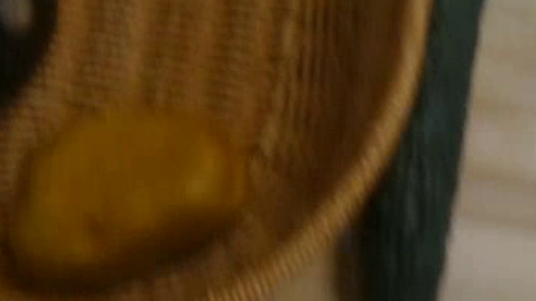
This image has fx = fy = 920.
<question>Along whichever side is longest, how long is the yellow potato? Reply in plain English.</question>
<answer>I make the yellow potato about 9.0 cm.</answer>
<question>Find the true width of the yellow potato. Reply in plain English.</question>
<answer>Approximately 6.0 cm.</answer>
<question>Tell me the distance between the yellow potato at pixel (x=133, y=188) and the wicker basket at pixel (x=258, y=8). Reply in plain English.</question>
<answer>They're about 11.9 cm apart.</answer>
